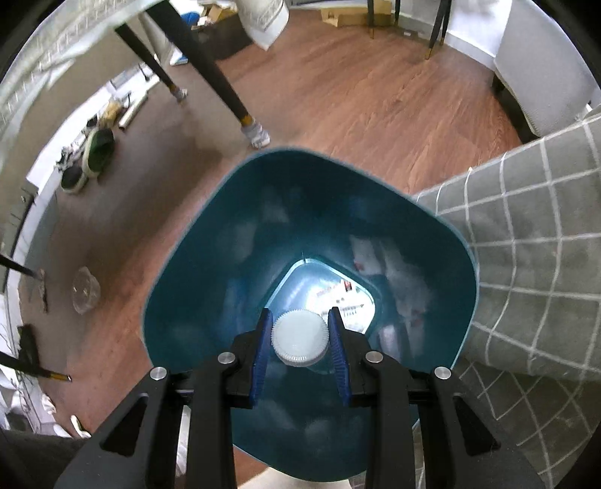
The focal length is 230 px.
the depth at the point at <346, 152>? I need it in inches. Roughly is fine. 20
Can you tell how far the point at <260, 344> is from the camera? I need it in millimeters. 91
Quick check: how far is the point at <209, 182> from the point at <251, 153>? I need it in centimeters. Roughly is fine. 13
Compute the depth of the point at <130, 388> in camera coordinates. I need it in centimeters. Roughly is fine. 40
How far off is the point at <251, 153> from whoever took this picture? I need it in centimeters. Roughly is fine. 54
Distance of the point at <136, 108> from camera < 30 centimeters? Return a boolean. False
